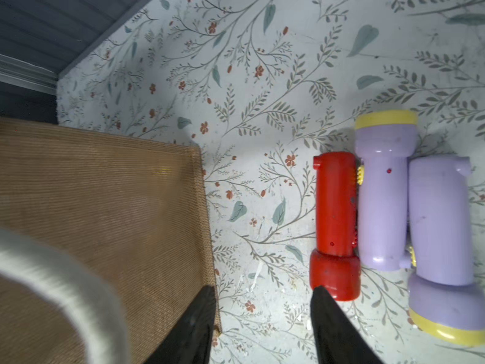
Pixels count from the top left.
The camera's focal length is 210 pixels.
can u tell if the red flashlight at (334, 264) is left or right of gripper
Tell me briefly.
Right, no doubt.
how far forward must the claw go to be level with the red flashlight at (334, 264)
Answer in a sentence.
It's 67 mm.
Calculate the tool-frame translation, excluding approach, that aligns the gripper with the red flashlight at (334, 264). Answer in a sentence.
It's 58 mm right and 52 mm down.
